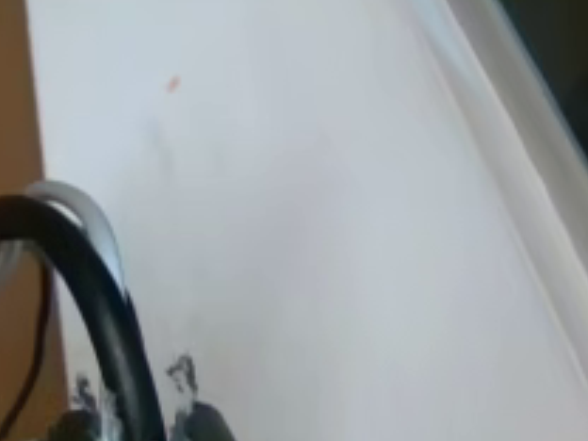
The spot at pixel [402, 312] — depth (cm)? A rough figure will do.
48 cm
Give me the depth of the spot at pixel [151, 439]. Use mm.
89 mm
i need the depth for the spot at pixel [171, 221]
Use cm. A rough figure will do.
62 cm
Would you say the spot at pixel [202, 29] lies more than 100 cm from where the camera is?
no
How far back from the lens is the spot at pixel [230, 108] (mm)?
609 mm
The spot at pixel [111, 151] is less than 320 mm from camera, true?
no
